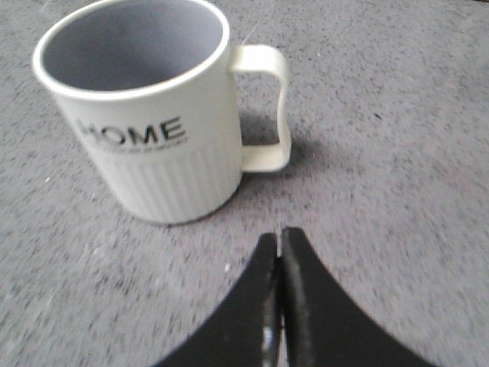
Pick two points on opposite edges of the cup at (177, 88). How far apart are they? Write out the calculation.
Real size ≈ 8.3 cm
Endpoints: (87, 150), (243, 45)
Apparent size = √((243 − 87)² + (150 − 45)²) = 188 px
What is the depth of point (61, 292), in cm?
21.0
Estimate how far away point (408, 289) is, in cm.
20.5
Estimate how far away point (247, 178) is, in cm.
25.4
